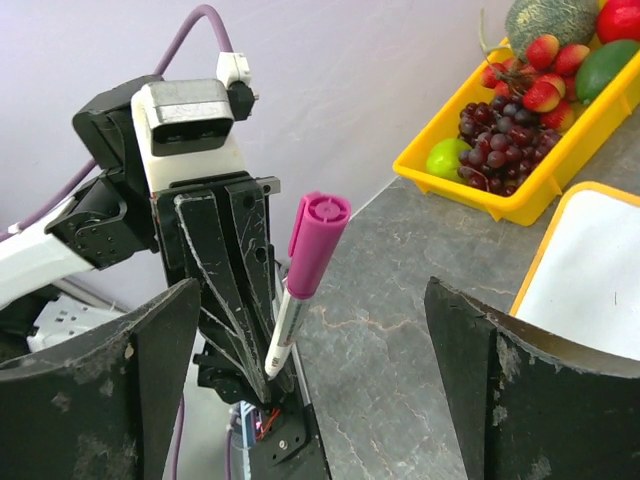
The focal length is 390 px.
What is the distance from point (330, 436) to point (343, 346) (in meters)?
0.119

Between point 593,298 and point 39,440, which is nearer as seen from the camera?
point 39,440

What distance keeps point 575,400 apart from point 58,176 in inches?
30.34

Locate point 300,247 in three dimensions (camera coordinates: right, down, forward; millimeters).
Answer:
(-5, 2, 107)

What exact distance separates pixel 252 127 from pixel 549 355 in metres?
0.664

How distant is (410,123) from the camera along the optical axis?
0.739 metres

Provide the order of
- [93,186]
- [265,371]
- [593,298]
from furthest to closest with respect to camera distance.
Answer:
1. [93,186]
2. [593,298]
3. [265,371]

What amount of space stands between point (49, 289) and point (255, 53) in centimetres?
45.0

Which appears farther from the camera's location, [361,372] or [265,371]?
[361,372]

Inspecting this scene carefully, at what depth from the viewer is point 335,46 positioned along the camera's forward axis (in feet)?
2.113

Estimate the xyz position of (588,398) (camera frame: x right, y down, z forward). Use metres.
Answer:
(0.043, 0.025, 0.062)

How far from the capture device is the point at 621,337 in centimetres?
25.0

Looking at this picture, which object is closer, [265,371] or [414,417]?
[265,371]

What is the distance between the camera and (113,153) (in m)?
0.275

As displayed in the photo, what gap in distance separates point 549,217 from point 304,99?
1.410ft

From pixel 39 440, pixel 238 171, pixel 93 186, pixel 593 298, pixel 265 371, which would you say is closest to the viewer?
pixel 39 440

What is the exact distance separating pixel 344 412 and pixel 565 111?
0.465 m

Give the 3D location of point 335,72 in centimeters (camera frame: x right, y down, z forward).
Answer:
(2.9, -28.7, 66.5)

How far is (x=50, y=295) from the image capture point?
0.453m

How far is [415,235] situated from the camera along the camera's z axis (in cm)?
58.4

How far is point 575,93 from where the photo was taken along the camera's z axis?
481mm

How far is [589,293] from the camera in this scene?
0.270 metres

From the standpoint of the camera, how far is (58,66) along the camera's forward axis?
0.575m
